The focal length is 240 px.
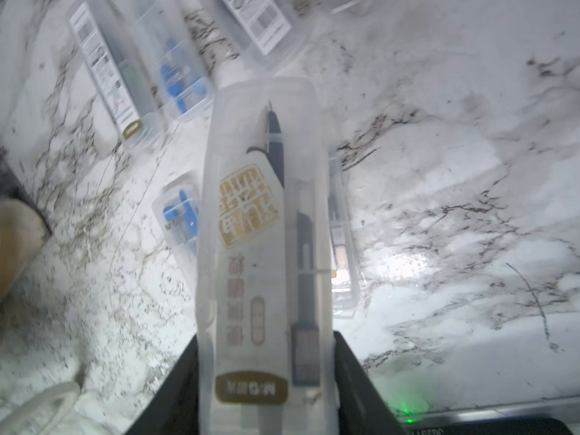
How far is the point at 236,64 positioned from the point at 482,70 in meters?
0.169

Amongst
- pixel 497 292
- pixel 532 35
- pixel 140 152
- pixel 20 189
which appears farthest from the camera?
pixel 20 189

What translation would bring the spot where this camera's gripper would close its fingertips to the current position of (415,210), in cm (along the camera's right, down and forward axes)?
(9.8, -5.3, 8.9)

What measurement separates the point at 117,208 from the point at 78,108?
0.103 m

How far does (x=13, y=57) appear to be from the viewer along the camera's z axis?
232mm

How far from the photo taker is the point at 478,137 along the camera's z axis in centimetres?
17.0

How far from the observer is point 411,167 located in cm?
18.0

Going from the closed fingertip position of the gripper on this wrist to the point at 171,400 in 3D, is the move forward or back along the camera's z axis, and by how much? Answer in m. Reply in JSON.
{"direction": "back", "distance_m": 0.030}

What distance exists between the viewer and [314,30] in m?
0.177

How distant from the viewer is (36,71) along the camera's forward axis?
229mm

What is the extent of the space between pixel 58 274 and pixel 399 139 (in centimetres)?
39.0

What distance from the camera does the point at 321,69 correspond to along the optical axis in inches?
7.07

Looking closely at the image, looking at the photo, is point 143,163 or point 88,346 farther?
point 88,346

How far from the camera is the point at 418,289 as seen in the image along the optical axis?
0.638ft

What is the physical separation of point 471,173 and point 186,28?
23.8 centimetres

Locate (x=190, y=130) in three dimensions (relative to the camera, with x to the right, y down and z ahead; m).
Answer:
(-0.089, -0.072, 0.207)

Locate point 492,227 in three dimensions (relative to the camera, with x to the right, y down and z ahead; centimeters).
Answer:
(13.5, 0.6, 17.8)

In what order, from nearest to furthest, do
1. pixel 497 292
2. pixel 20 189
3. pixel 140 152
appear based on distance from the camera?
pixel 497 292, pixel 140 152, pixel 20 189

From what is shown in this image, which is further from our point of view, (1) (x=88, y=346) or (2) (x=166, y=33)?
(1) (x=88, y=346)

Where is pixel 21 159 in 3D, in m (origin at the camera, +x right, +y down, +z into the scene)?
(-0.315, -0.063, 0.254)

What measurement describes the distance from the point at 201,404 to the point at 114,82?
0.238 metres

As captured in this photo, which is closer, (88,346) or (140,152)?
(140,152)

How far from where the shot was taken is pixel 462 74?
16.5 centimetres

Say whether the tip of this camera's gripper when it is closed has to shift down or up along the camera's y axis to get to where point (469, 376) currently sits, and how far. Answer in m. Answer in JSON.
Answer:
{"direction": "down", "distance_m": 0.063}

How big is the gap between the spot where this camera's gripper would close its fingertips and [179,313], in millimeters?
187

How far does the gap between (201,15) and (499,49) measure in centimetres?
21.0

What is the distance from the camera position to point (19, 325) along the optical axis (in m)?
0.306
